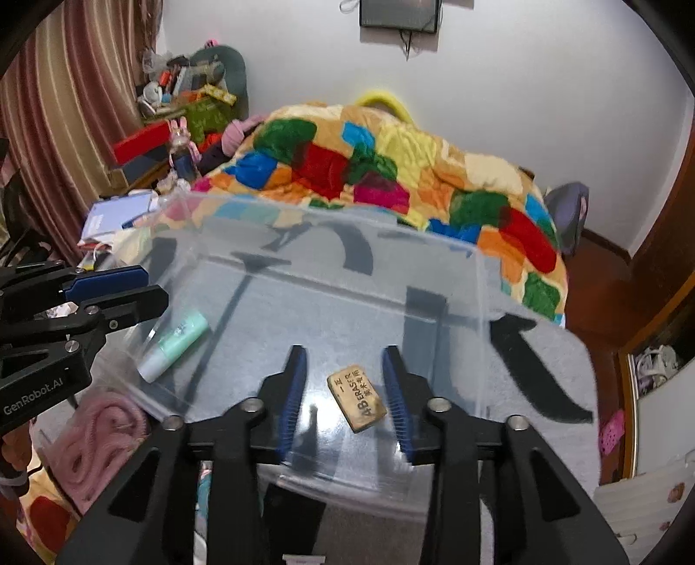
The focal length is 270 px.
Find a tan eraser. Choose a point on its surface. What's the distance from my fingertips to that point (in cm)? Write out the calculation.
Where the fingertips would meet: at (343, 362), depth ≈ 12.9 cm
Tan eraser: at (355, 397), depth ≈ 16.0 cm
Ahead = object depth − fingertip depth = 16.0 − 12.9 = 3.1 cm
Right of the fingertips ≈ 0.8 cm
Down from the fingertips ≈ 3.2 cm
Total distance = √(ahead² + right² + down²) = √(3.1² + 0.8² + 3.2²) = 4.5 cm
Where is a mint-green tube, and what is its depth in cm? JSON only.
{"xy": [173, 343], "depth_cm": 17.3}
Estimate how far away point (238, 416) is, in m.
0.070
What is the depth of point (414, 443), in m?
0.064
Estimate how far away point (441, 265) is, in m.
0.182
